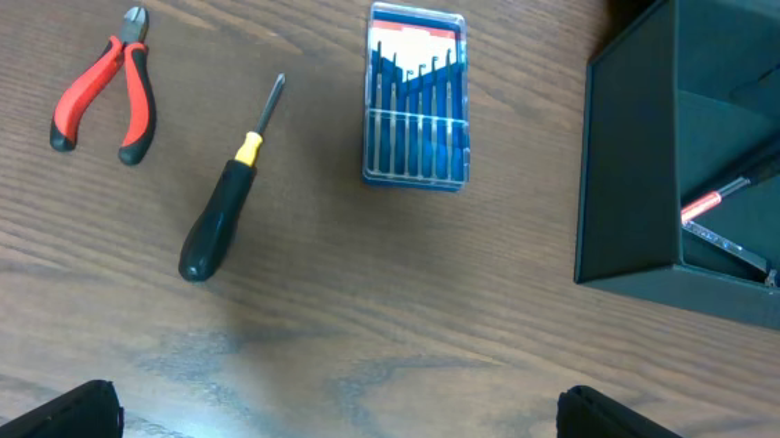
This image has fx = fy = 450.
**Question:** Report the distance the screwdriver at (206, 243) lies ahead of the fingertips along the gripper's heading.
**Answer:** 16.3 cm

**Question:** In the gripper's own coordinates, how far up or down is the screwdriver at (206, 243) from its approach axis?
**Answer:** 3.9 cm down

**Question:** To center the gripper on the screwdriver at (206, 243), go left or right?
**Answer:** Left

